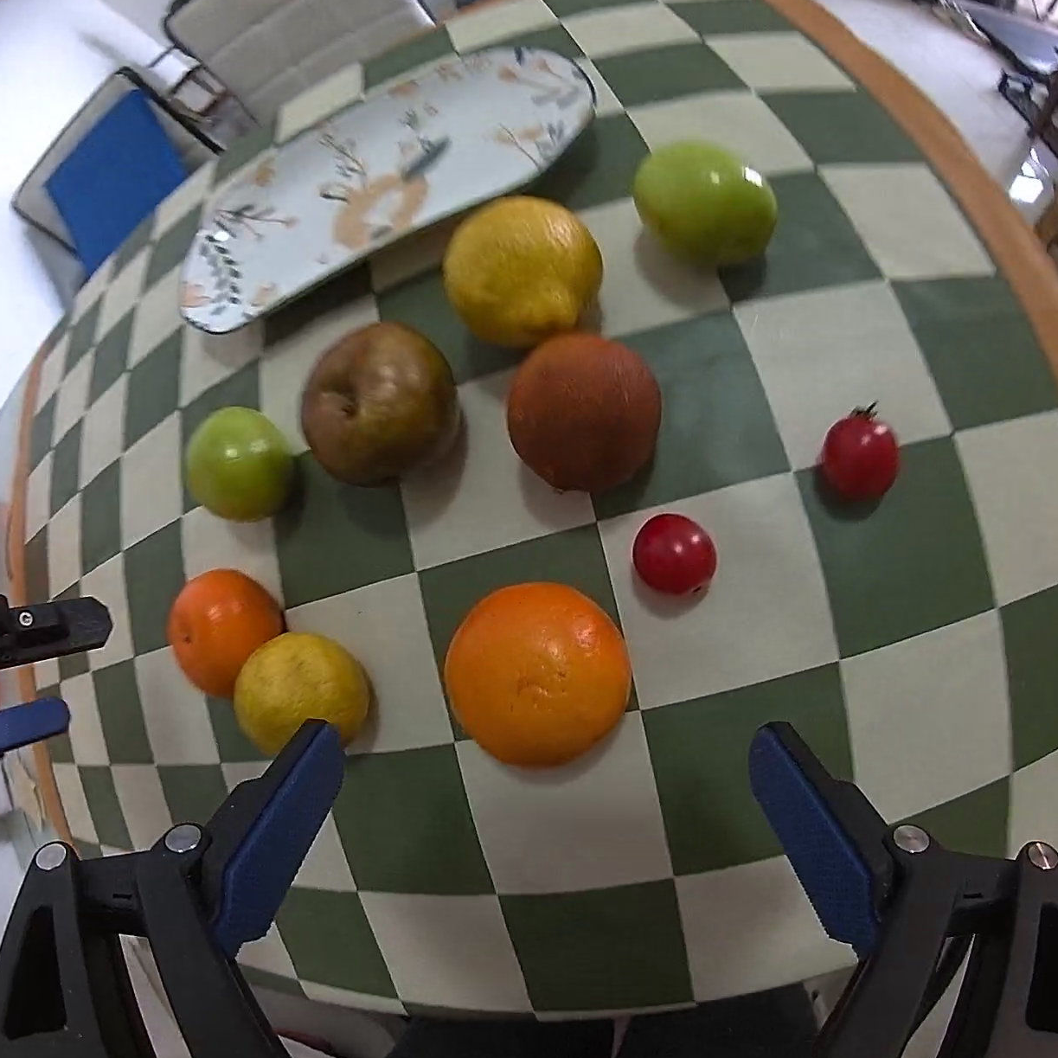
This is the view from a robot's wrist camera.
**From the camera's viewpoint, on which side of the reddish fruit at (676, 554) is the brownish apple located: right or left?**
left

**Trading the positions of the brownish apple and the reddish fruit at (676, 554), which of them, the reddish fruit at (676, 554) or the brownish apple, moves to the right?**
the brownish apple

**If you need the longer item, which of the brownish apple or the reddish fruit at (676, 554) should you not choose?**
the reddish fruit

